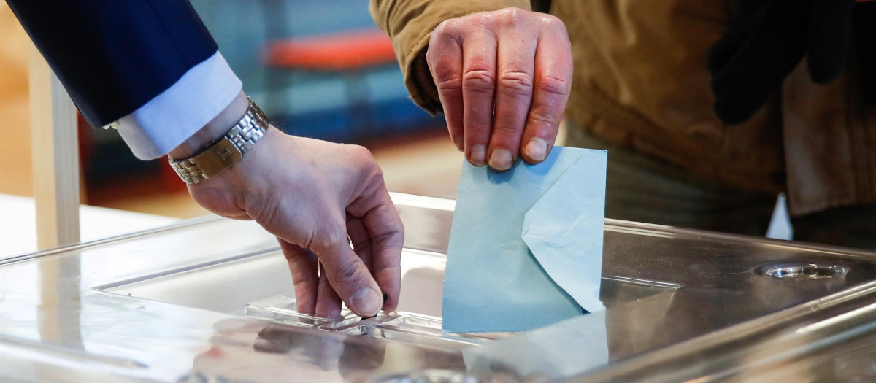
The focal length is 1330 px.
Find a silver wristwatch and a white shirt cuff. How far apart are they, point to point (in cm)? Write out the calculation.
Silver wristwatch: at (223, 148), depth ≈ 78.1 cm
White shirt cuff: at (180, 109), depth ≈ 76.1 cm
Difference in the image plane ≈ 3.0 cm
Depth difference = 78.1 - 76.1 = 2.0 cm
Straight-line distance = sqrt(difference in the image plane^2 + depth difference^2) = sqrt(3.0^2 + 2.0^2) = 3.6 cm
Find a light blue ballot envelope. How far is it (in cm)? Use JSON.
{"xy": [525, 243], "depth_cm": 80.3}
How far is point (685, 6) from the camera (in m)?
1.182
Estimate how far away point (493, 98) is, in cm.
84.5
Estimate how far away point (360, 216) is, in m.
0.911
